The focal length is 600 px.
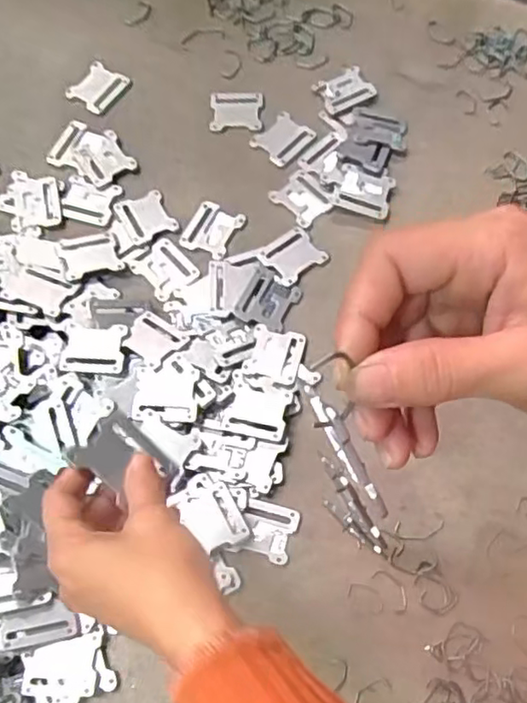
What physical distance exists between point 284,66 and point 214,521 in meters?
0.463

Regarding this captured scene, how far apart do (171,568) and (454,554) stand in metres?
0.250

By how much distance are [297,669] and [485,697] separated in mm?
213

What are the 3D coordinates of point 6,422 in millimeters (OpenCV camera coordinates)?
(-182, 63, 480)

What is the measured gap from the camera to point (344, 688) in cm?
38.1

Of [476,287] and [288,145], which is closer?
[476,287]

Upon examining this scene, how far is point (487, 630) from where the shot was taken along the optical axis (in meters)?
0.391

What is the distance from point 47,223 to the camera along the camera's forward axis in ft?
2.039

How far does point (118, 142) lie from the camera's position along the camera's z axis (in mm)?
652

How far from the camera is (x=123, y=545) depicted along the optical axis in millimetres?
283

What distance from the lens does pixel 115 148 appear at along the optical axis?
64.9 centimetres

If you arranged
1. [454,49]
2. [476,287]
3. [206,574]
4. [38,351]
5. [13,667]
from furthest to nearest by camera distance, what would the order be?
[454,49] > [38,351] > [13,667] > [206,574] > [476,287]

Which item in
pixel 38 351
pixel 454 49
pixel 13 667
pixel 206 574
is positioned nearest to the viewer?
pixel 206 574

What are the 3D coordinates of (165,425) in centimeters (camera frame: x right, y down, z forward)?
(-7.1, 6.5, 48.4)

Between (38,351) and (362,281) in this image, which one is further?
(38,351)

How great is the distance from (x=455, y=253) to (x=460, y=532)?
0.316 metres

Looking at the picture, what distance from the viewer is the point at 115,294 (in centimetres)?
57.0

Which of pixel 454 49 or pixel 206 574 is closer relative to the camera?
pixel 206 574

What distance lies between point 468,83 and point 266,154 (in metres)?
0.217

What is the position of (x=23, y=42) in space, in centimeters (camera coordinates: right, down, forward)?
(-22.1, -28.0, 74.1)

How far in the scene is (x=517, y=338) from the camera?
177 millimetres

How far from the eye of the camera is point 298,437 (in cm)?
49.0

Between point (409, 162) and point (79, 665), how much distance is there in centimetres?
52.0
